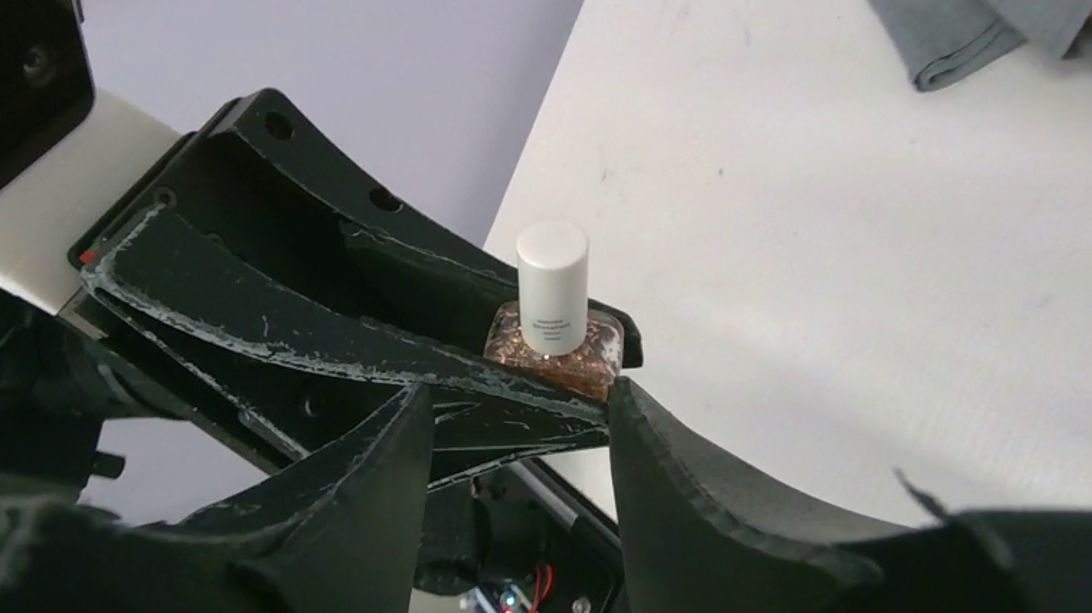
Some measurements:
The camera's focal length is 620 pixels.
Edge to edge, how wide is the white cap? about 0.015 metres
